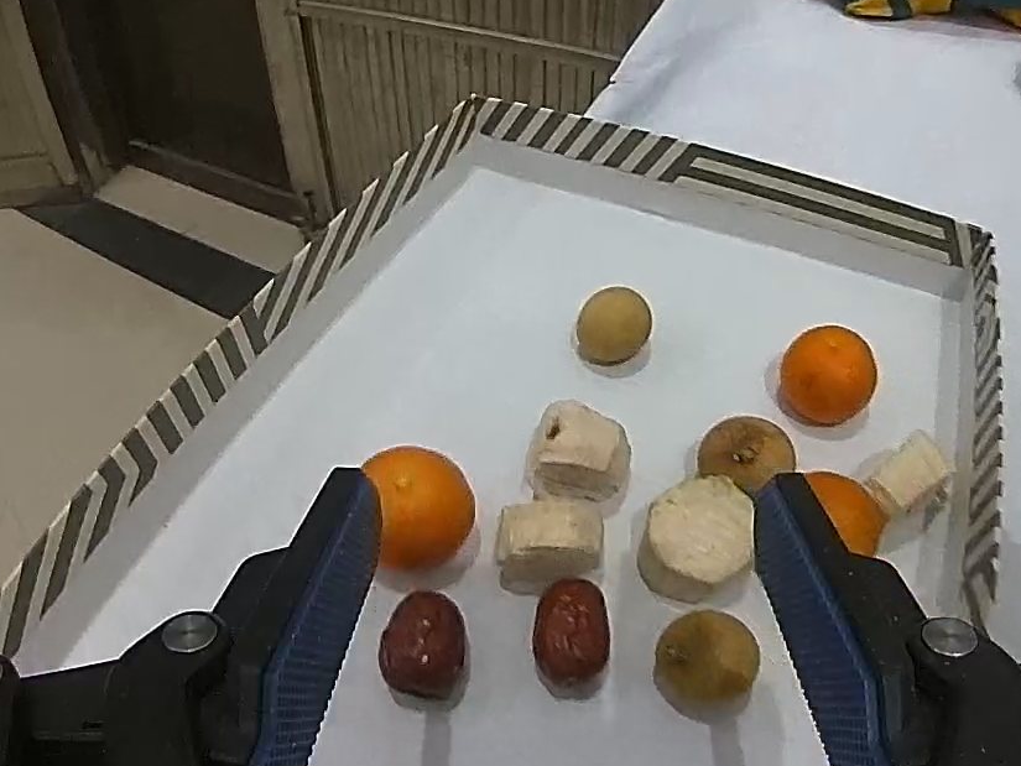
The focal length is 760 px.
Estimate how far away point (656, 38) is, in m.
0.49
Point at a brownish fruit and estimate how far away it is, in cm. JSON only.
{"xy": [426, 629], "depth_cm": 17.0}
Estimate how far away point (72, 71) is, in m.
1.48
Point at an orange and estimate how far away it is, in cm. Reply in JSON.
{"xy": [426, 494], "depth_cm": 19.0}
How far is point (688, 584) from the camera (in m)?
0.19
